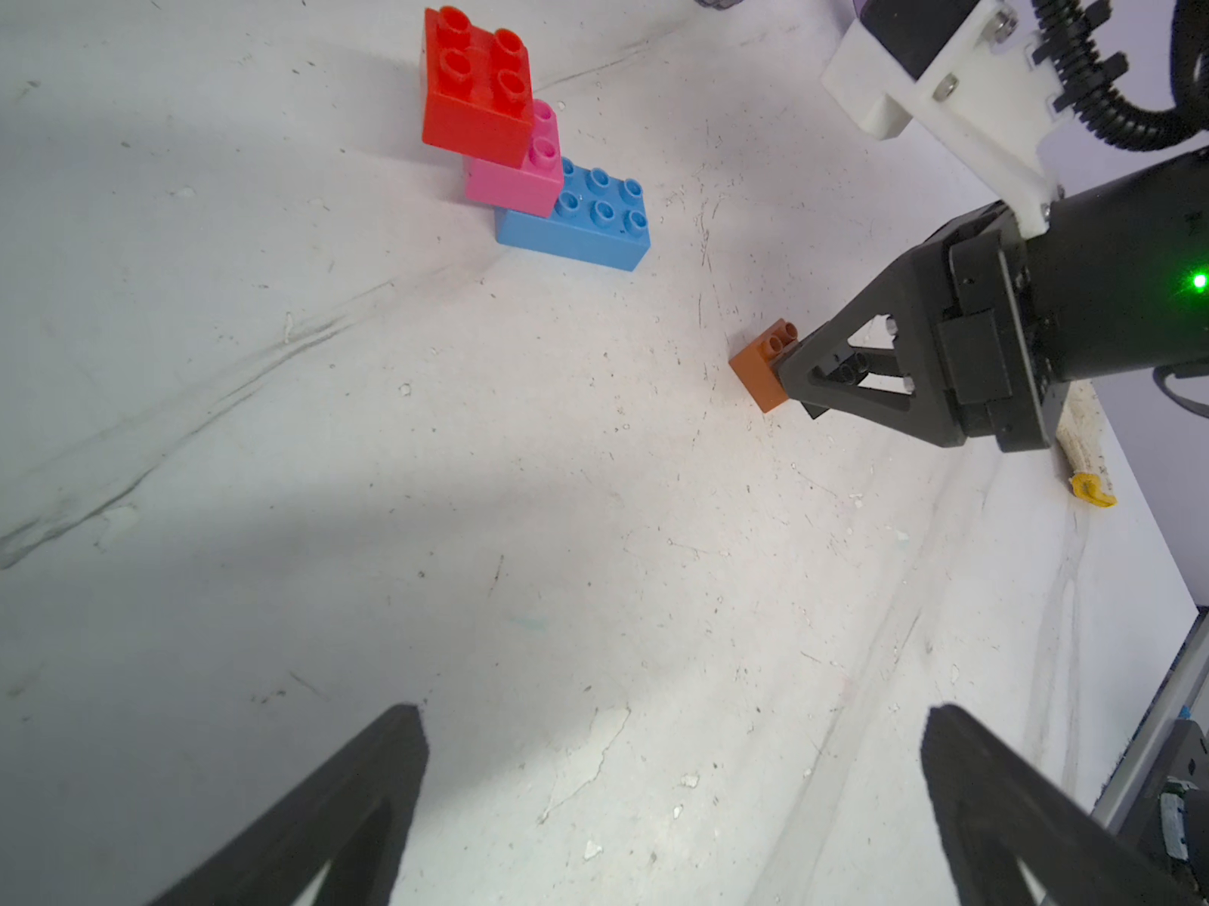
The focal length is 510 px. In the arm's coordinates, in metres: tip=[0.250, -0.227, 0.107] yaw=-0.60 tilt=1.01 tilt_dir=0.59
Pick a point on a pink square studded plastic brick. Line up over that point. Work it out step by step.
Pink square studded plastic brick: pixel (524, 186)
Going straight down, the gripper lands at: (539, 720)
Gap right in the image: about -0.037 m
Gap up in the image: about 0.165 m
Image right, in the arm's axes = (cos(yaw), sin(yaw)) = (cos(-0.60), sin(-0.60)) = (0.825, -0.565)
Image up, in the arm's axes = (-sin(yaw), cos(yaw)) = (0.565, 0.825)
Move = gap right * image right + gap up * image up = -0.037 * (0.825, -0.565) + 0.165 * (0.565, 0.825) = (0.063, 0.157) m
Goal = tip + move = (0.250, -0.227) + (0.063, 0.157) = (0.313, -0.070) m
Distance to move = sqrt(0.063^2 + 0.157^2) = 0.169 m
Lined up already (within 0.02 m)? 0.169 >= 0.02, so no
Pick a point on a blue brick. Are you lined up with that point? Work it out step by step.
Blue brick: pixel (595, 228)
Going straight down, the gripper lands at: (539, 720)
Gap right in the image: about -0.005 m, after correcting for the viewing angle (in raw pixels, the point is right of the landing spot)
Gap up in the image: about 0.175 m
Image right, in the arm's axes = (cos(yaw), sin(yaw)) = (cos(-0.60), sin(-0.60)) = (0.825, -0.565)
Image up, in the arm's axes = (-sin(yaw), cos(yaw)) = (0.565, 0.825)
Move = gap right * image right + gap up * image up = -0.005 * (0.825, -0.565) + 0.175 * (0.565, 0.825) = (0.095, 0.147) m
Goal = tip + move = (0.250, -0.227) + (0.095, 0.147) = (0.345, -0.080) m
Distance to move = sqrt(0.095^2 + 0.147^2) = 0.175 m
Lined up (within 0.02 m)? 0.175 >= 0.02, so no
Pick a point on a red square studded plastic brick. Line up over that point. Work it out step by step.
Red square studded plastic brick: pixel (478, 73)
Going straight down, the gripper lands at: (539, 720)
Gap right in the image: about -0.058 m
Gap up in the image: about 0.172 m
Image right, in the arm's axes = (cos(yaw), sin(yaw)) = (cos(-0.60), sin(-0.60)) = (0.825, -0.565)
Image up, in the arm's axes = (-sin(yaw), cos(yaw)) = (0.565, 0.825)
Move = gap right * image right + gap up * image up = -0.058 * (0.825, -0.565) + 0.172 * (0.565, 0.825) = (0.049, 0.175) m
Goal = tip + move = (0.250, -0.227) + (0.049, 0.175) = (0.299, -0.052) m
Distance to move = sqrt(0.049^2 + 0.175^2) = 0.182 m
Lined up already (within 0.02 m)? 0.182 >= 0.02, so no
